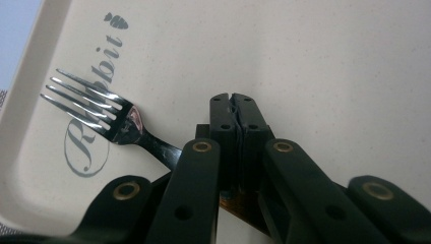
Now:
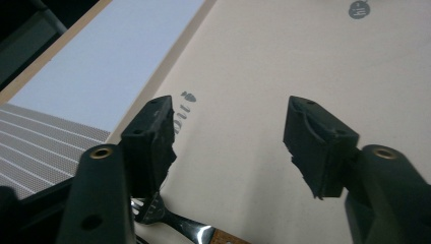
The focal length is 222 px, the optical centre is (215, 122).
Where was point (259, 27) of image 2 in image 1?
out of view
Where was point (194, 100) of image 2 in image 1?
[125, 25]
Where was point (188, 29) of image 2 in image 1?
out of view
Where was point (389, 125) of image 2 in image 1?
[405, 31]
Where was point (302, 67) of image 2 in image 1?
out of view
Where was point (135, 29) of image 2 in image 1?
out of view
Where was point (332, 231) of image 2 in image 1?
hidden
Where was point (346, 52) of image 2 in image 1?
out of view
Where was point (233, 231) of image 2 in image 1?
hidden
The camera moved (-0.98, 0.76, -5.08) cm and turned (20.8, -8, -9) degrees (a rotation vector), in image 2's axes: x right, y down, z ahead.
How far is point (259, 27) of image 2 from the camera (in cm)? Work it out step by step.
Same point in image 1: out of view, so can't triangulate
Depth by eye: about 24.7 cm
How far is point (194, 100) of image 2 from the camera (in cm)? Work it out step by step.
Same point in image 1: (125, 25)
Lens distortion: small
Corrected for the turn = (125, 25) rotated by (-20.8, 8, 9) degrees = (174, 104)
Parallax in x = 174 - 194 = -20 px
Pixels from centre = 174 - 215 = -41 px
Depth = (focal length * move right - pixels from centre * move ahead) / parallax = (222 * (-0.98) - (-41) * (-5.08)) / (-20) = (-217.56 - 208.28) / (-20) = -425.84 / (-20) = 21.3 cm
